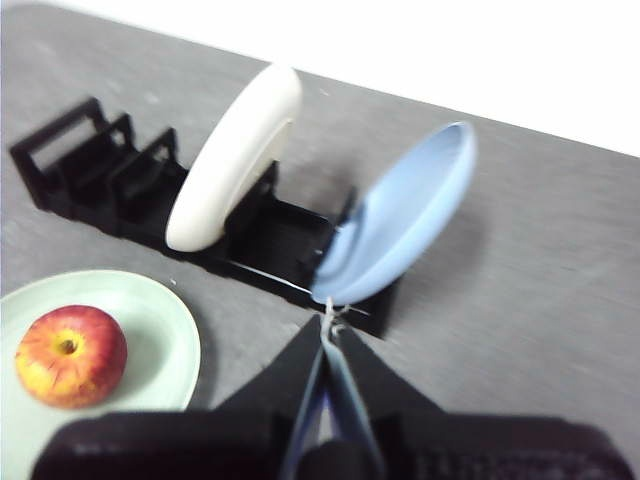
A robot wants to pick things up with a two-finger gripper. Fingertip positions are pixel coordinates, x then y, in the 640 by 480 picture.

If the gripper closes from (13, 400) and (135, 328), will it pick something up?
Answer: Yes

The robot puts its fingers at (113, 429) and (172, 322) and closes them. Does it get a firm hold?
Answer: No

